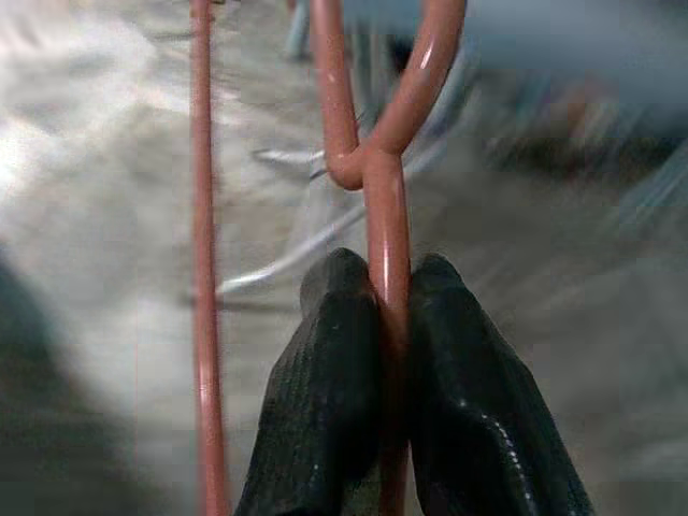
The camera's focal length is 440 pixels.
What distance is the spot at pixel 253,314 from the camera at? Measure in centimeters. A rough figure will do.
94 centimeters from the camera.
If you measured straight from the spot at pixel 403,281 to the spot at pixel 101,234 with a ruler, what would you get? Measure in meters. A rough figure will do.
That's roughly 1.05 meters.
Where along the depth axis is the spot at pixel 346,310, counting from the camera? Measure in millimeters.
It's roughly 70 millimeters from the lens.
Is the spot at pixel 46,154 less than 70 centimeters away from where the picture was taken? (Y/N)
N.
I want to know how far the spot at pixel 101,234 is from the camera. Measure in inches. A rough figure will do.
It's about 39 inches away.
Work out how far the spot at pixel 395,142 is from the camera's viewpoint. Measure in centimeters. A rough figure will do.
Close to 9 centimeters.
